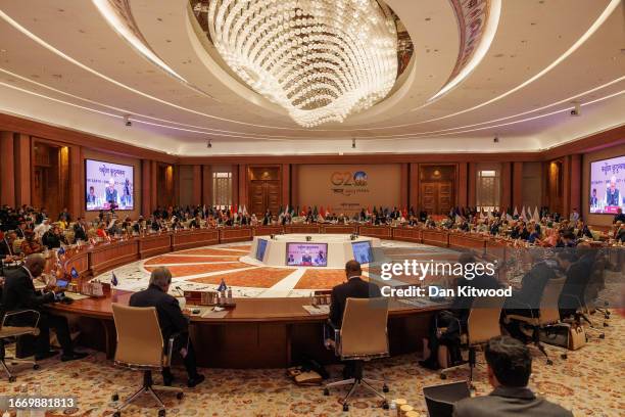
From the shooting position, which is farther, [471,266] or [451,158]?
[451,158]

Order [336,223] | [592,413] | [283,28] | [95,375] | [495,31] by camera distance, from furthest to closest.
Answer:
[336,223] → [495,31] → [283,28] → [95,375] → [592,413]

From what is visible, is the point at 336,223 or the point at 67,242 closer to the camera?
the point at 67,242

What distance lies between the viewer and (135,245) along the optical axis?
36.7 ft

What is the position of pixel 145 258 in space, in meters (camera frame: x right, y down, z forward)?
(-4.74, 1.40, 11.61)

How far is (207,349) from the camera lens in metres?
4.20

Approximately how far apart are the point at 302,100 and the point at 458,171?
1172cm

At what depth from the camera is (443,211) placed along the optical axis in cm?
2039

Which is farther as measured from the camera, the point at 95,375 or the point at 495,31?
the point at 495,31

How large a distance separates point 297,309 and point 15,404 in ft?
8.01

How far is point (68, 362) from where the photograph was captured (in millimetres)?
4328

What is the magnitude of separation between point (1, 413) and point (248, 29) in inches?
188

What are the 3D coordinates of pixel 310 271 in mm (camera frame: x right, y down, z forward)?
(-36, 1488, 9695)

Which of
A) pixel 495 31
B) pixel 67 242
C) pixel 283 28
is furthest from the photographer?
pixel 67 242

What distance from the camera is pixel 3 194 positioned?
439 inches

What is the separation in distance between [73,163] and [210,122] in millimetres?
4780

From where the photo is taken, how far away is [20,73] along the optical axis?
8977 mm

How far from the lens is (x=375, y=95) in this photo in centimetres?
892

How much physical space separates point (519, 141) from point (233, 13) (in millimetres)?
17262

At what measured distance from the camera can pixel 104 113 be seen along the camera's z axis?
13680 millimetres

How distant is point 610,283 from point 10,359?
995 centimetres

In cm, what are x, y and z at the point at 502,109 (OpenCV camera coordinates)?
(585, -303, 1257)

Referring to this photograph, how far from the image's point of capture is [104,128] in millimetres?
15086
